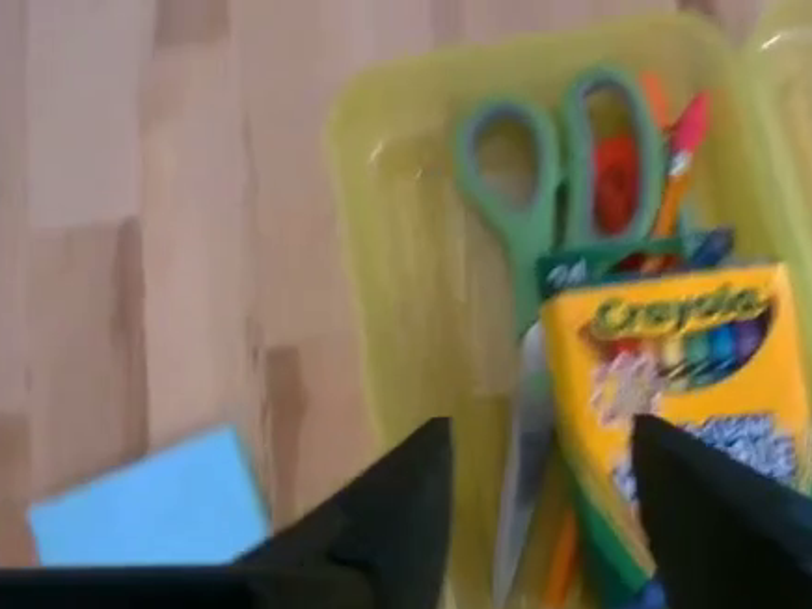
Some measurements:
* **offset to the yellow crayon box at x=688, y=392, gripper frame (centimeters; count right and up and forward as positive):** 4.8, -2.4, 6.9
